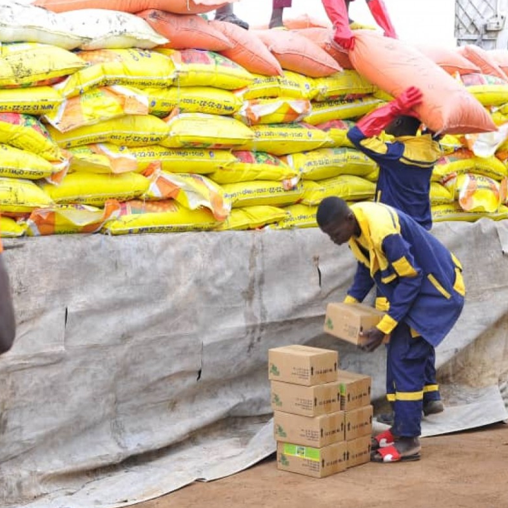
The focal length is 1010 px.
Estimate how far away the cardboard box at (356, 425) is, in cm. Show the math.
Endpoints: (371, 405), (345, 439)
Physical size ~ 23.0 cm
Size in pixels = sqrt((371 - 345)**2 + (439 - 405)**2) = 43 px
Distance from the camera = focal length * physical size / size in pixels = 1010 * 23.0 / 43 = 540.2 cm
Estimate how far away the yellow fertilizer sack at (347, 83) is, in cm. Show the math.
Endpoints: (313, 98), (375, 91)
Physical size ~ 38.9 cm
Size in pixels = sqrt((375 - 313)**2 + (98 - 91)**2) = 62 px
Distance from the camera = focal length * physical size / size in pixels = 1010 * 38.9 / 62 = 633.7 cm
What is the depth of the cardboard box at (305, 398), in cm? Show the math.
Endpoints: (271, 398), (340, 399)
Physical size ~ 35.8 cm
Size in pixels = sqrt((340 - 271)**2 + (399 - 398)**2) = 69 px
Distance from the camera = focal length * physical size / size in pixels = 1010 * 35.8 / 69 = 524.0 cm
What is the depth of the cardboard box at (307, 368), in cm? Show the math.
Endpoints: (268, 365), (338, 365)
Physical size ~ 36.3 cm
Size in pixels = 338 - 268 = 70 px
Distance from the camera = focal length * physical size / size in pixels = 1010 * 36.3 / 70 = 523.8 cm
